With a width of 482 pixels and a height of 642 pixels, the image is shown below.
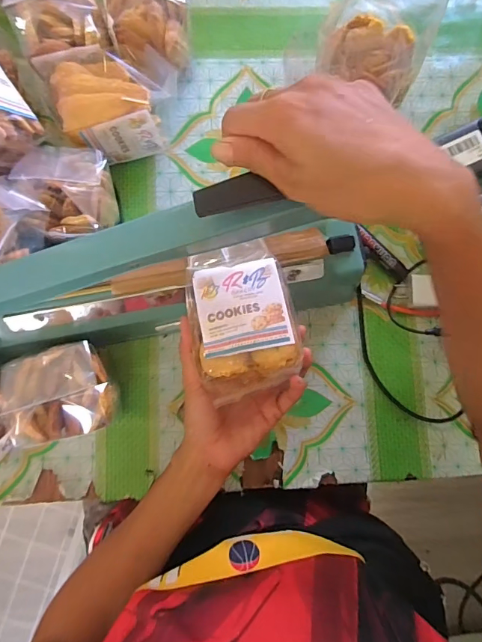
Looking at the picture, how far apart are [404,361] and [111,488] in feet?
1.120

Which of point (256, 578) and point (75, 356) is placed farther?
point (75, 356)

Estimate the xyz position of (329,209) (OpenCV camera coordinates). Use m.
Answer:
(0.047, -0.059, 0.224)

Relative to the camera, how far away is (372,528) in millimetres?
456

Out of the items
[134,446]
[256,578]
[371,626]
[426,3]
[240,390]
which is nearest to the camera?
[371,626]

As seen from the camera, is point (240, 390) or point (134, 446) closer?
point (240, 390)

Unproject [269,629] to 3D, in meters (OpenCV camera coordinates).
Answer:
(0.017, 0.190, 0.260)

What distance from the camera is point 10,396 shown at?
372mm

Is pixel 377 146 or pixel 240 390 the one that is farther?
pixel 240 390

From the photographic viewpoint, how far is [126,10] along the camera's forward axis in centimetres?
41.3

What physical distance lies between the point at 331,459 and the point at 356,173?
331 millimetres

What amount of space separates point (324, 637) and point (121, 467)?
261 mm

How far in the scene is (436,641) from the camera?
0.839 feet

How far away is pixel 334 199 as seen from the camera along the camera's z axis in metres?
0.220

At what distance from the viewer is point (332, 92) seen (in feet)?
0.702

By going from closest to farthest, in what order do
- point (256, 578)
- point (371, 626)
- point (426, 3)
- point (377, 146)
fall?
point (377, 146) < point (371, 626) < point (256, 578) < point (426, 3)

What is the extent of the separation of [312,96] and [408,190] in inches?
2.66

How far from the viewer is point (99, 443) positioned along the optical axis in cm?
44.5

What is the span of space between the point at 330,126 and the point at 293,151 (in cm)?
2.2

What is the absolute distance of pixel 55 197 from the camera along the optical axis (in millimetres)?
397

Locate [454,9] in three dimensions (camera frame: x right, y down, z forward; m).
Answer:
(0.266, -0.389, 0.528)

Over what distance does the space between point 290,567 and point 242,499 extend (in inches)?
5.81

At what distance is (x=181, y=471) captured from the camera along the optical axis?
1.231 ft
